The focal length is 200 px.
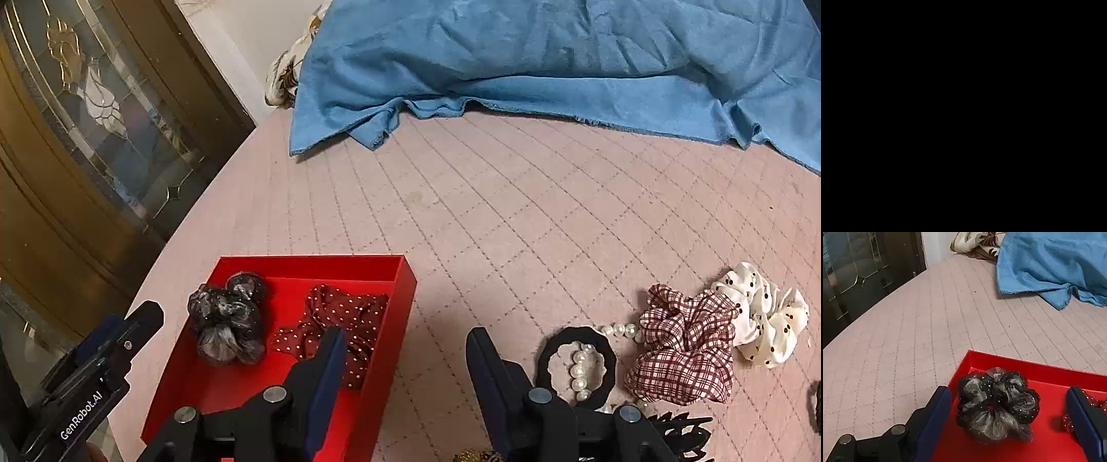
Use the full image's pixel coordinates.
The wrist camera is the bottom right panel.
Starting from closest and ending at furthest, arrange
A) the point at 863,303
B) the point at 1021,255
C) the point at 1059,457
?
the point at 1059,457 → the point at 1021,255 → the point at 863,303

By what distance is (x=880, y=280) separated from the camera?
875 millimetres

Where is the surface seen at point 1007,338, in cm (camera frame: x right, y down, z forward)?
(7.6, -1.6, 35.2)

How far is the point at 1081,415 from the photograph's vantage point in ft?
0.261

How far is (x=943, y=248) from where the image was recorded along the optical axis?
1050 millimetres

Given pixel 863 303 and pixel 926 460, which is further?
pixel 863 303

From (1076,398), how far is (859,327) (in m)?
0.503

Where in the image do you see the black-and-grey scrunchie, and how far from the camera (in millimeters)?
[998,408], 205 millimeters

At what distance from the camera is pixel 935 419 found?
0.309 ft

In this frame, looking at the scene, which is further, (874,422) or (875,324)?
(875,324)

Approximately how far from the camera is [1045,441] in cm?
19.9

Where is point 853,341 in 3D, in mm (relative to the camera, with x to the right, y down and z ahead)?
(-263, -10, 414)

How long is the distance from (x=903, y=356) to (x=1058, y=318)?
31.8 cm

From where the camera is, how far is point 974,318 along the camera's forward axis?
41.5cm

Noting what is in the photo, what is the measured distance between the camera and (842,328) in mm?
765

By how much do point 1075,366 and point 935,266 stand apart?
1.877ft

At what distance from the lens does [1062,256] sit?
0.417 metres

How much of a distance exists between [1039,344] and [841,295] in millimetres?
805
